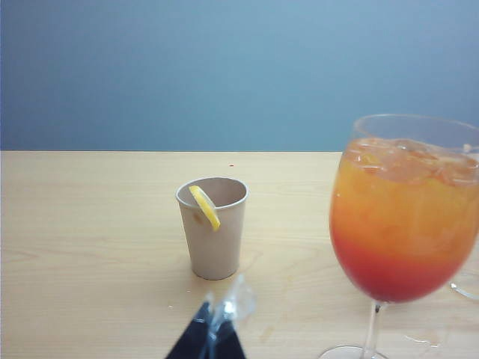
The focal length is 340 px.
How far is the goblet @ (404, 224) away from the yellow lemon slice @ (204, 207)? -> around 7.1 inches
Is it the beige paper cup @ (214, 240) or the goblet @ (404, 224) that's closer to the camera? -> the goblet
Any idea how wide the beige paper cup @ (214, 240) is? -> around 2.4 inches
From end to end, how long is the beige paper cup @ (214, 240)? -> around 4.3 inches
